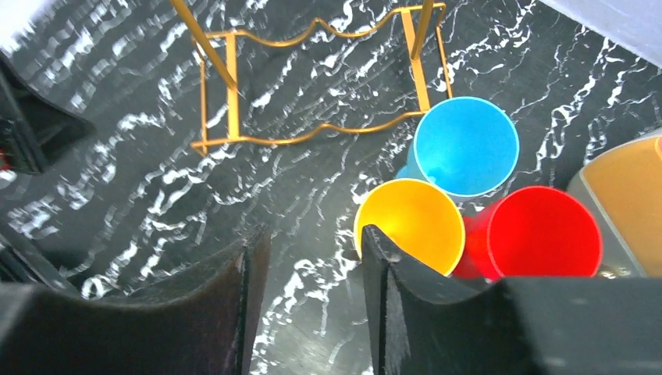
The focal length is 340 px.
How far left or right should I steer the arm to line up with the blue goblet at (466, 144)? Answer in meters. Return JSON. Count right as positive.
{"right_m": 0.140}
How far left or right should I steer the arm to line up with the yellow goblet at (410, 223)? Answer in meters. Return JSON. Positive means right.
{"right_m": 0.084}
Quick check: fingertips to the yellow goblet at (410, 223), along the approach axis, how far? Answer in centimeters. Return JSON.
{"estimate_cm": 10.1}
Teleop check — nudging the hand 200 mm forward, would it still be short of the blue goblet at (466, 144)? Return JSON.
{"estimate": false}
